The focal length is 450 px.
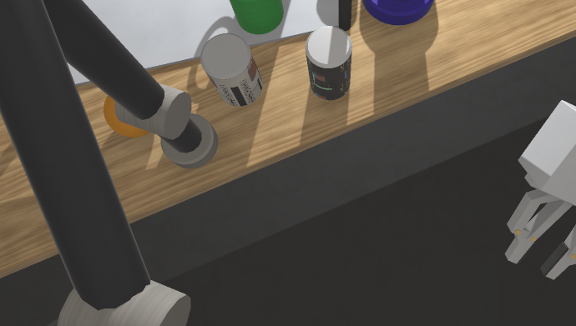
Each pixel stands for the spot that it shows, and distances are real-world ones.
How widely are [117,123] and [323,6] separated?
0.391 meters

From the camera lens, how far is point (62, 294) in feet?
4.583

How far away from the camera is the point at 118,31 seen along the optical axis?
31.52 inches

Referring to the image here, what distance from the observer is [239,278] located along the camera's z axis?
1.349 metres

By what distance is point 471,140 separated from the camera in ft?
4.523

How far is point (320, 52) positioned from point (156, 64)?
1.022 feet

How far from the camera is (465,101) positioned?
1.414 meters

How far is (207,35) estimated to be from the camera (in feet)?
2.558

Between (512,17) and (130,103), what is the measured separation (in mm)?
625

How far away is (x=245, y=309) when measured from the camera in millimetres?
1323

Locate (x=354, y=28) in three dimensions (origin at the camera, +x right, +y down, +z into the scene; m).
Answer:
(0.114, -0.230, 0.760)

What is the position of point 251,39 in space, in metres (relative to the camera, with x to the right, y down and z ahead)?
(-0.061, -0.211, 0.768)

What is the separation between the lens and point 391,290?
4.232 ft

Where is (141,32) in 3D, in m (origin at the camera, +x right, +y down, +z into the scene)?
(-0.255, -0.227, 0.795)

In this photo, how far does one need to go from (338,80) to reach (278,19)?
0.586 feet

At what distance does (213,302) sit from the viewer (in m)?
1.340
